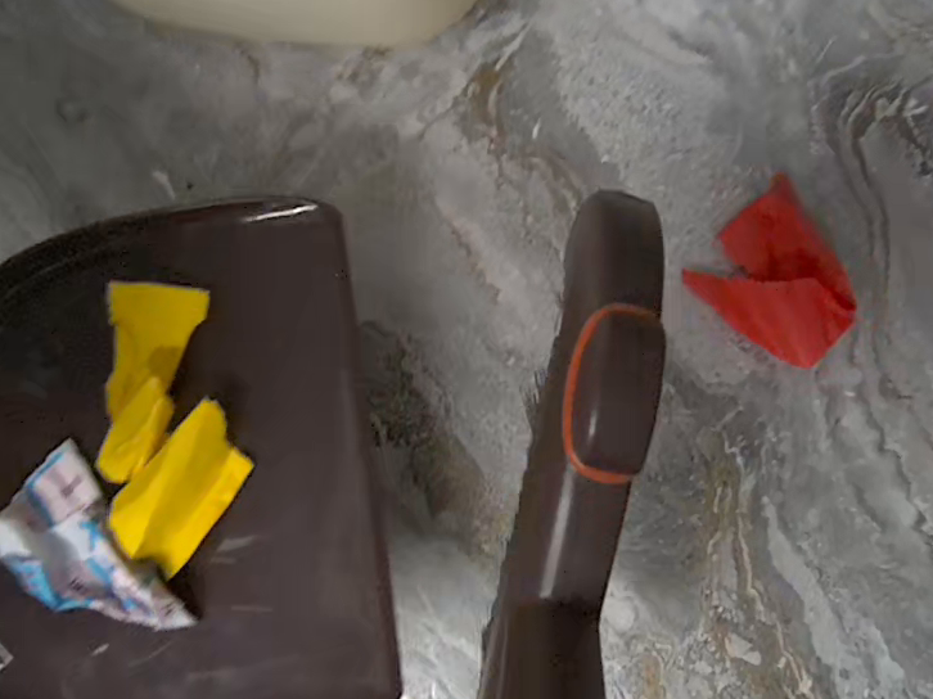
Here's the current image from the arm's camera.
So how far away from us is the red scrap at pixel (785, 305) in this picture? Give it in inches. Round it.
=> 13 inches
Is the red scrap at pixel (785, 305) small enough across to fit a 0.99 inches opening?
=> no
